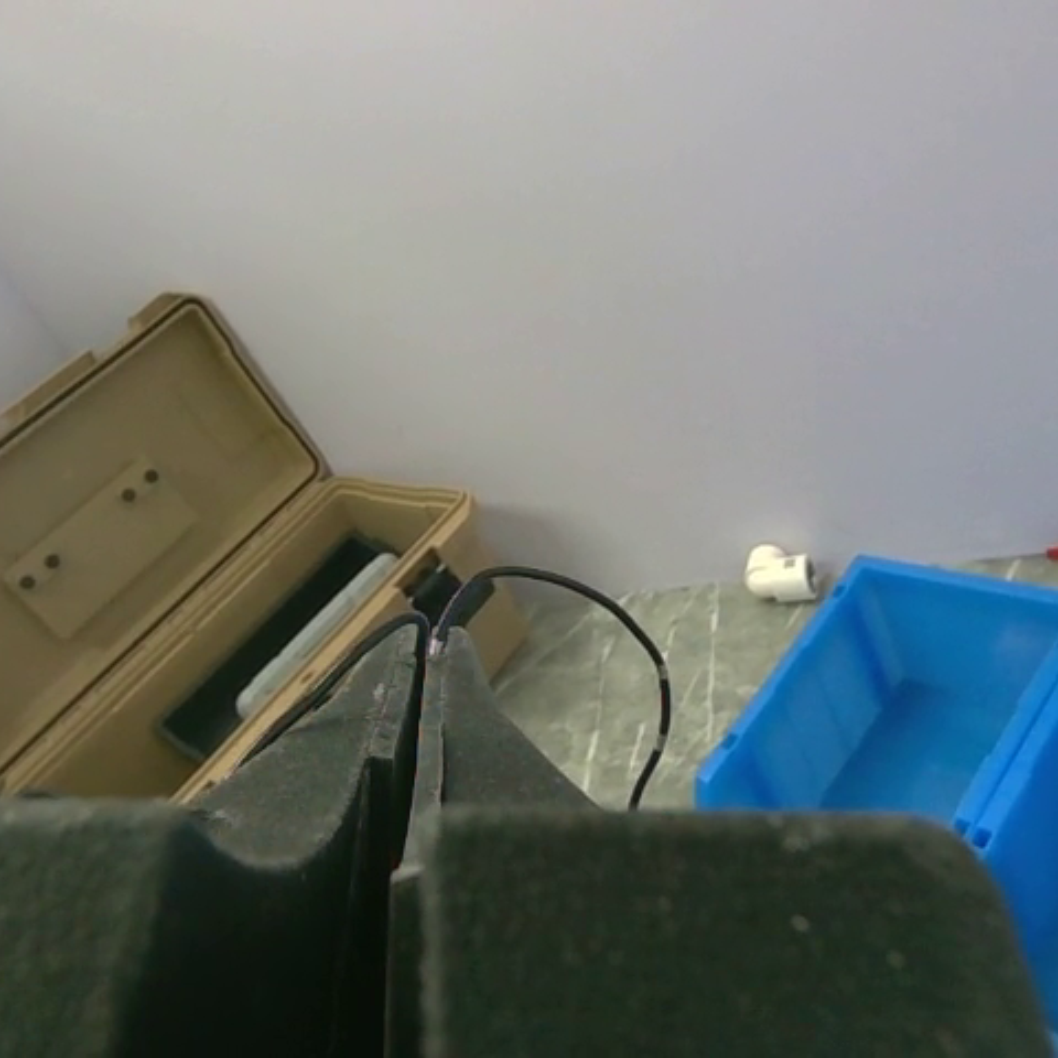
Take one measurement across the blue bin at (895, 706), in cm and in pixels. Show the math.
Physical span ≈ 14.8 cm
Edge pixels: (796, 641), (1005, 769)
Apparent span = sqrt((1005 - 796)^2 + (769 - 641)^2) = 245 px
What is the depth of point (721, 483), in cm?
81.1
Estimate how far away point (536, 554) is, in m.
0.962
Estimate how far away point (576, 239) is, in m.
0.713
